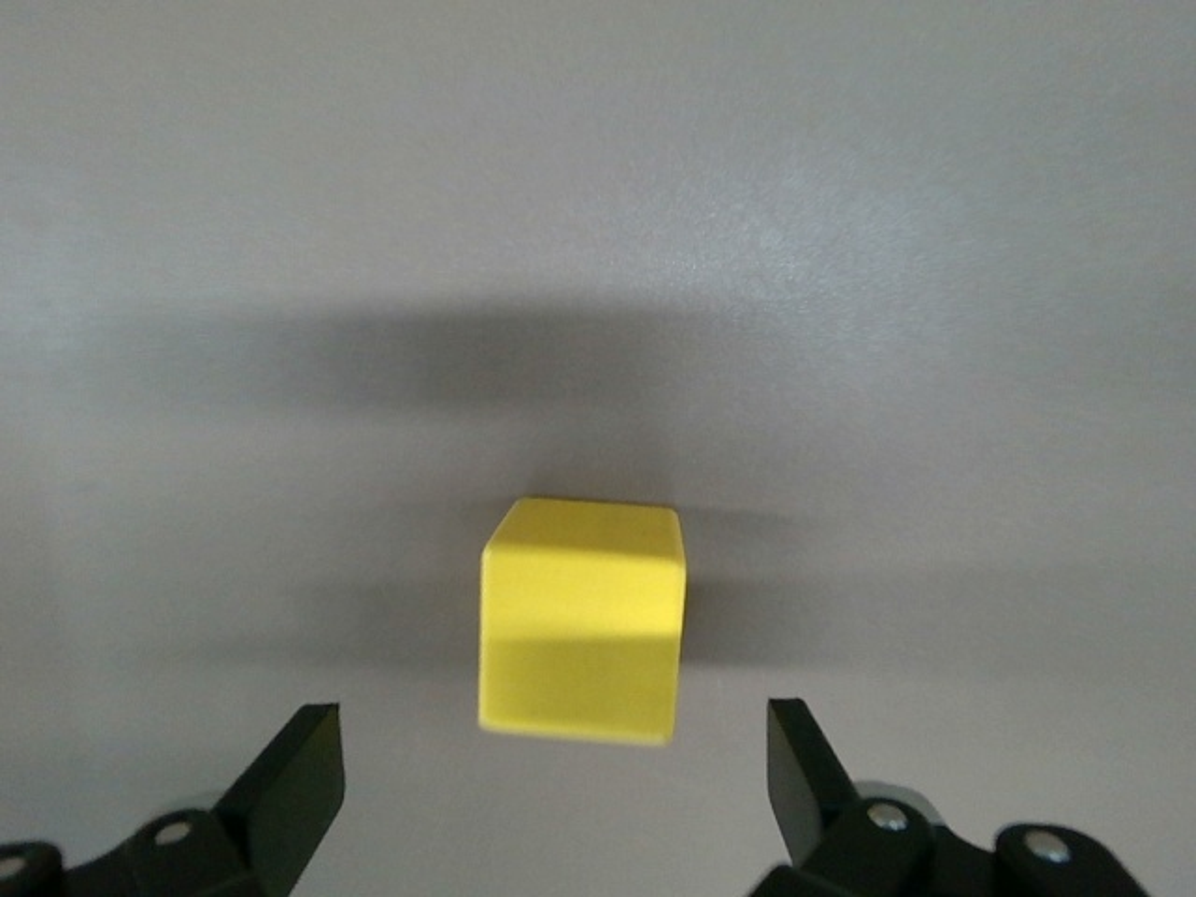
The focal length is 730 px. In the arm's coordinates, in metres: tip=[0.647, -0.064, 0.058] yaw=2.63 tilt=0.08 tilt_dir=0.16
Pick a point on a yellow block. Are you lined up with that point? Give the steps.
Yellow block: at (583, 578)
Going straight down, the gripper lands at: (563, 678)
Error right in the image ~ 0.006 m
Error up in the image ~ 0.026 m
Image right, in the arm's axes = (cos(yaw), sin(yaw)) = (cos(2.63), sin(2.63)) = (-0.872, 0.490)
Image up, in the arm's axes = (-sin(yaw), cos(yaw)) = (-0.490, -0.872)
Move = error right * image right + error up * image up = 0.006 * (-0.872, 0.490) + 0.026 * (-0.490, -0.872) = (-0.018, -0.020) m
Goal = tip + move = (0.647, -0.064) + (-0.018, -0.020) = (0.629, -0.084) m
Distance to move = sqrt((-0.018)**2 + (-0.020)**2) = 0.027 m
Lined up (within 0.02 m)? 0.027 >= 0.02, so no
